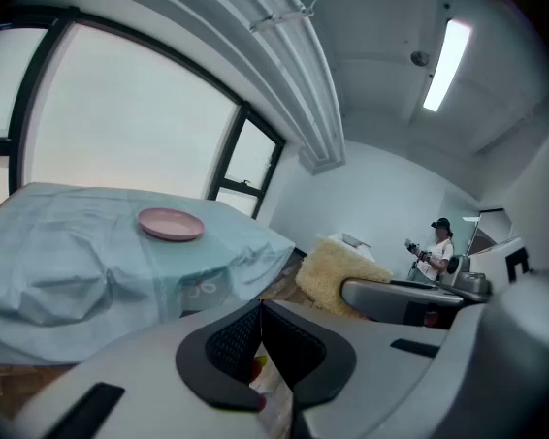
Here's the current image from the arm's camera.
Q: ok so the surface at 223,246 and the surface at 267,186, which one is further away from the camera in this shot
Options: the surface at 267,186 | the surface at 223,246
A: the surface at 267,186
Q: The surface at 299,222 further away than the surface at 356,306?
Options: Yes | No
A: Yes
Q: The surface at 165,245 or the surface at 299,238, farther from camera?
Options: the surface at 299,238 | the surface at 165,245
A: the surface at 299,238
Q: i need the depth for the surface at 376,124
Options: 217 centimetres | 30 centimetres | 112 centimetres | 58 centimetres
A: 217 centimetres
Q: Estimate the true distance between the surface at 223,246 and the surface at 299,238.
Options: 238 centimetres | 131 centimetres
A: 238 centimetres
